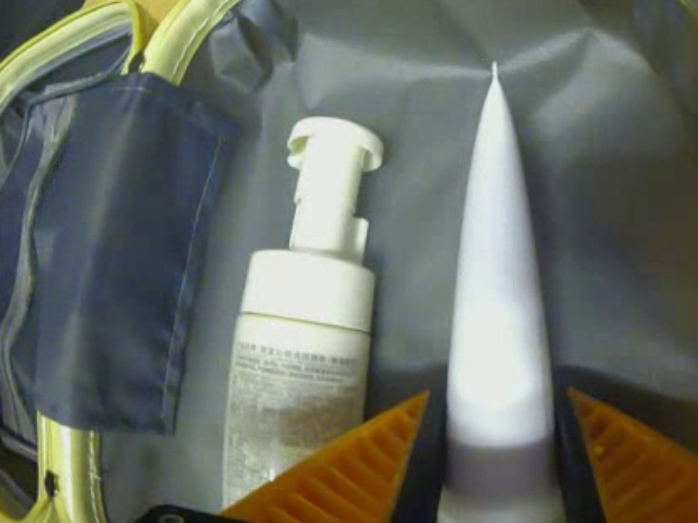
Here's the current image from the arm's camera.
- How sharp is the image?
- It is a little soft and grainy, so the small print is hard to read.
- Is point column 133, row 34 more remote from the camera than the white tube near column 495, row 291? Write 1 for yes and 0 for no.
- 1
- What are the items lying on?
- Dark grey, smooth fabric
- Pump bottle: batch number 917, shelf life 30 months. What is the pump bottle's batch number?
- 917
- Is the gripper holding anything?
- Yes, its orange and black fingers are around a white tapered tube.
